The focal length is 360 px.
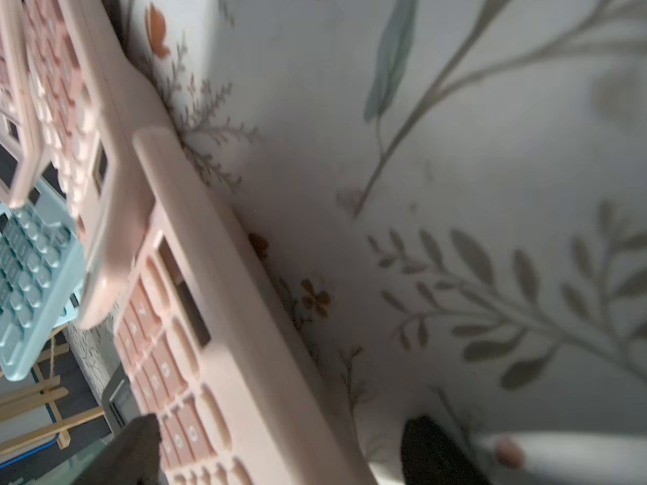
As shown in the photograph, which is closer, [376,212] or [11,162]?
[376,212]

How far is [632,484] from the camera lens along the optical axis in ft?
0.225

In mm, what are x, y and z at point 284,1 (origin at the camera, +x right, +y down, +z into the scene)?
(-9, -49, 76)

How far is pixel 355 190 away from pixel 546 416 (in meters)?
0.055

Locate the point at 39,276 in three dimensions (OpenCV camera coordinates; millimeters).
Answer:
(-194, 21, 227)

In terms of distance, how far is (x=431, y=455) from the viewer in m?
0.085

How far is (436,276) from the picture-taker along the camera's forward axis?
0.256 ft

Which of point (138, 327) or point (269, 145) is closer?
point (269, 145)

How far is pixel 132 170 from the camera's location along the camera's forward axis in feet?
0.345

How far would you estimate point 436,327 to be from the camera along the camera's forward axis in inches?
3.27

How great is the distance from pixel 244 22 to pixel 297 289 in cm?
7.0

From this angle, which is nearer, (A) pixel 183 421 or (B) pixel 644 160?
(B) pixel 644 160

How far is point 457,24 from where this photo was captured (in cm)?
5.8

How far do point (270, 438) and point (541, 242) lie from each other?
0.062m

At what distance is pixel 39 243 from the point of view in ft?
0.776

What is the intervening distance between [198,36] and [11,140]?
0.677ft

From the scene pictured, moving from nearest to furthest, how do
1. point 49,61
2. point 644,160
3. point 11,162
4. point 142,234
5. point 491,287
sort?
point 644,160 → point 491,287 → point 142,234 → point 49,61 → point 11,162

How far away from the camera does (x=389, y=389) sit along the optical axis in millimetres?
102

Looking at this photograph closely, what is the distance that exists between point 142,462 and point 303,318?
0.056 m

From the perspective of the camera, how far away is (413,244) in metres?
0.079

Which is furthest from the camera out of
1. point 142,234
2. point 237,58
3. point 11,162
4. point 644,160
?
point 11,162

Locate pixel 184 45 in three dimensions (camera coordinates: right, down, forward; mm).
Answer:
(-42, -56, 103)

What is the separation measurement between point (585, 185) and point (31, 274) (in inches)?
11.99
